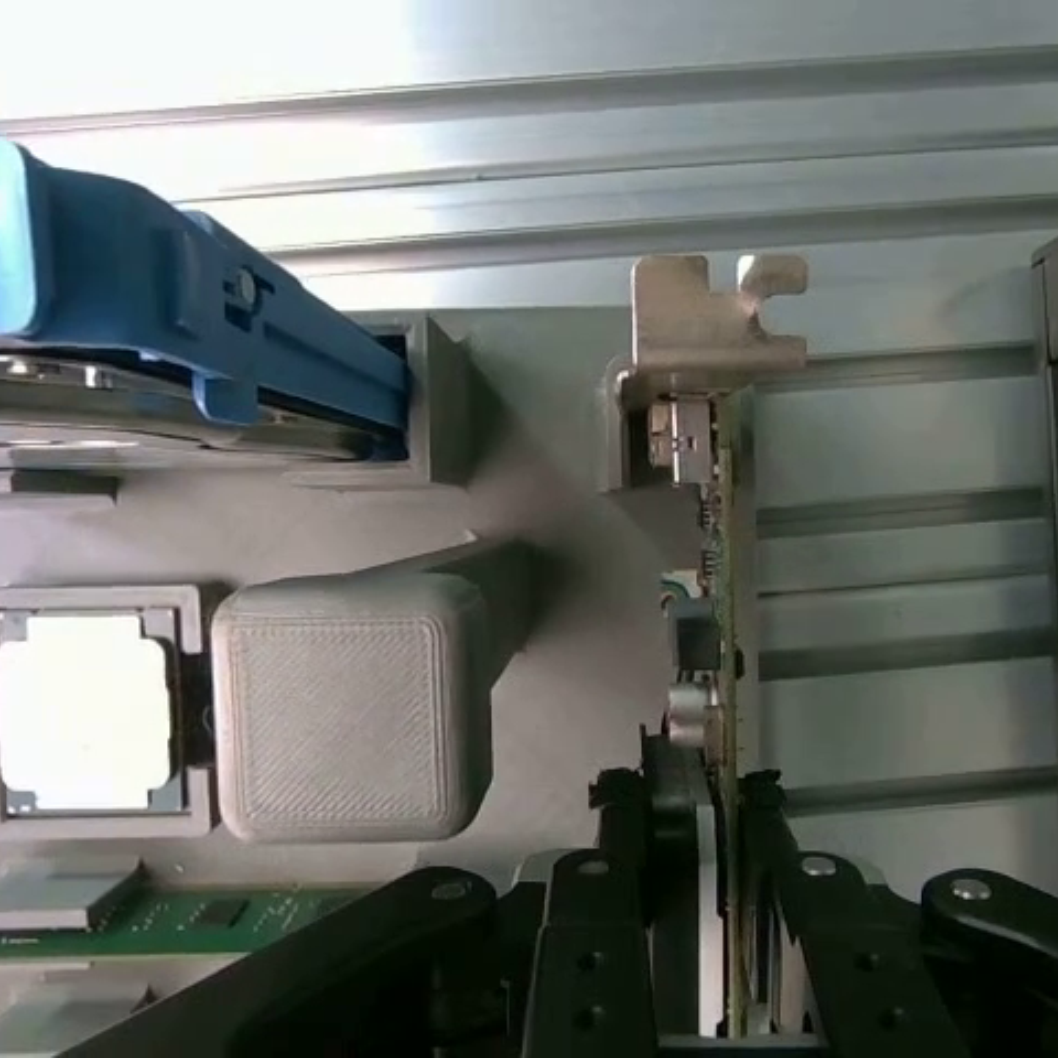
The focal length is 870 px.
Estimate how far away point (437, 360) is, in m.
0.202
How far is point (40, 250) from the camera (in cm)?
7.3
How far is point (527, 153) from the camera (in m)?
0.234
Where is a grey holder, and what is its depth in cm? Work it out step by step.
Pixel: (355, 677)
Edges: (217, 692), (488, 692)
Apparent span = 488 − 217 = 271 px
Actual span ≈ 2.9 cm
Distance from the camera = focal length × actual span ÷ apparent span = 870 × 2.9 ÷ 271 = 9.3 cm
